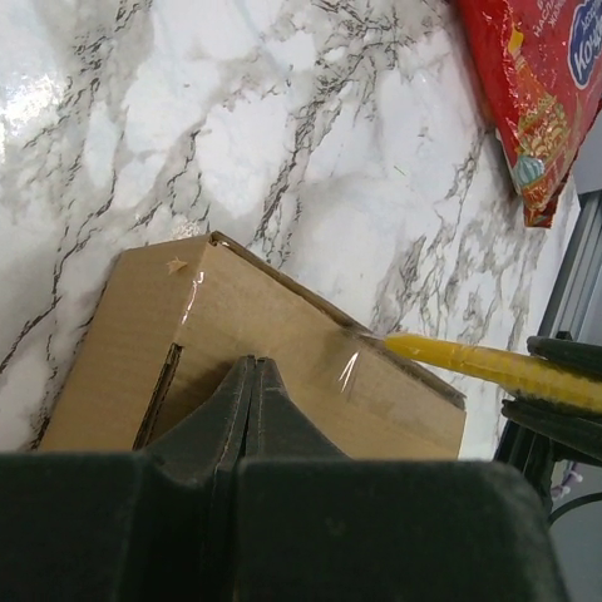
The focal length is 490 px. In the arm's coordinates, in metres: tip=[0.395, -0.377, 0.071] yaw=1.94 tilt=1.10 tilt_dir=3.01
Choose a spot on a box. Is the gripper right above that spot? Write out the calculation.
Box: at (190, 306)
Spot straight below the gripper: (163, 358)
Gap right in the picture ≈ -0.022 m (measured in the arm's xy plane; from this camera angle, the point appears right of the landing spot)
Gap up in the picture ≈ 0.018 m
Picture right, in the arm's axes = (cos(yaw), sin(yaw)) = (cos(1.94), sin(1.94)) = (-0.361, 0.933)
Picture up, in the arm's axes = (-sin(yaw), cos(yaw)) = (-0.933, -0.361)
Move = gap right × picture right + gap up × picture up = -0.022 × (-0.361, 0.933) + 0.018 × (-0.933, -0.361) = (-0.009, -0.027) m
Goal = tip + move = (0.395, -0.377) + (-0.009, -0.027) = (0.386, -0.404) m
Length of the move = √((-0.009)² + (-0.027)²) = 0.028 m
Lined up (within 0.02 m)? 0.028 ≥ 0.02, so no
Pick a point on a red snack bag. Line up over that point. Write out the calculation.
Red snack bag: at (541, 50)
Spot straight below the gripper: (163, 358)
Gap right in the picture ≈ 0.278 m
Gap up in the picture ≈ 0.206 m
Picture right, in the arm's axes = (cos(yaw), sin(yaw)) = (cos(1.94), sin(1.94)) = (-0.361, 0.933)
Picture up, in the arm's axes = (-sin(yaw), cos(yaw)) = (-0.933, -0.361)
Move = gap right × picture right + gap up × picture up = 0.278 × (-0.361, 0.933) + 0.206 × (-0.933, -0.361) = (-0.293, 0.185) m
Goal = tip + move = (0.395, -0.377) + (-0.293, 0.185) = (0.102, -0.192) m
Length of the move = √((-0.293)² + 0.185²) = 0.347 m
Lined up to begin with (within 0.02 m)? 0.347 ≥ 0.02, so no
